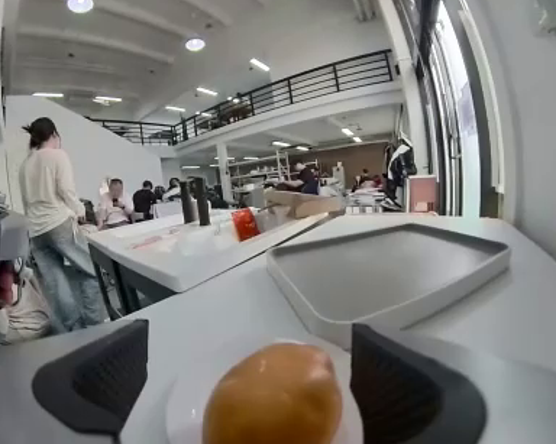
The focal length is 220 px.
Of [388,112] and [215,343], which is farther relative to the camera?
[388,112]

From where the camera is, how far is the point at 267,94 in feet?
18.583

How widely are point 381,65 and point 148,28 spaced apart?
5884 millimetres

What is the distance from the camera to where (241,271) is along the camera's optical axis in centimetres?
42.0

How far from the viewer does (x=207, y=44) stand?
5065 mm

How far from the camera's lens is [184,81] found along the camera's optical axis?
550.1 centimetres

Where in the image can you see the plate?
[184, 428]

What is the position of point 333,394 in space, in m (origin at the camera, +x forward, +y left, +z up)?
(0.100, -0.033, -0.092)

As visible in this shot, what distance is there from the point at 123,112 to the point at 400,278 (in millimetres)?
8408

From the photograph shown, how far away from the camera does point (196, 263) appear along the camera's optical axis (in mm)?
391

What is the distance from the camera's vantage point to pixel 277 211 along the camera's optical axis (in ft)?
2.704

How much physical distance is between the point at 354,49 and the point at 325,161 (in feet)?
11.590

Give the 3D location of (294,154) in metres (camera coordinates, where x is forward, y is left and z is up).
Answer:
(7.324, -0.603, 2.327)

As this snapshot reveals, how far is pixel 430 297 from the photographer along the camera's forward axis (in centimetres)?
21.9

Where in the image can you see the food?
(272, 420)

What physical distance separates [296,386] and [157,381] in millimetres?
147

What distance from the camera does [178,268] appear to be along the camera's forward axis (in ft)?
1.216

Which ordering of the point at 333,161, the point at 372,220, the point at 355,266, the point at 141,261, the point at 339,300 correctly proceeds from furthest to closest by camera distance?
1. the point at 333,161
2. the point at 372,220
3. the point at 141,261
4. the point at 355,266
5. the point at 339,300

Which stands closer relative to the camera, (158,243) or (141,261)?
(141,261)
